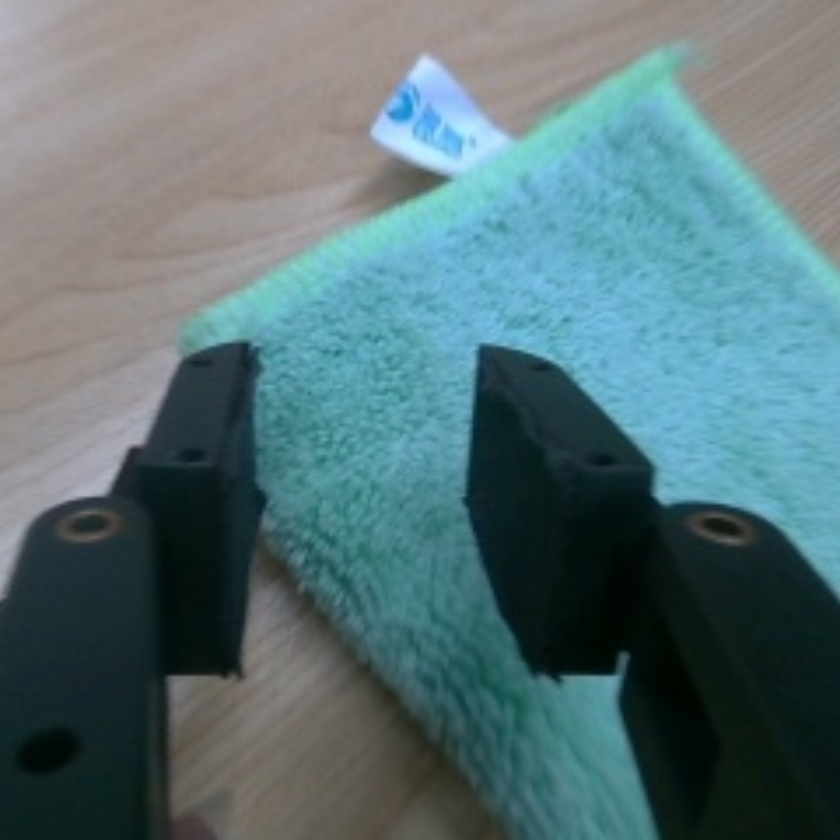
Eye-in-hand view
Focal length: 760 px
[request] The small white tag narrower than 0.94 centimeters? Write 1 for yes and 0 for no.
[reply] 0
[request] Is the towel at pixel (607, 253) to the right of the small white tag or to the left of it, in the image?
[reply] right
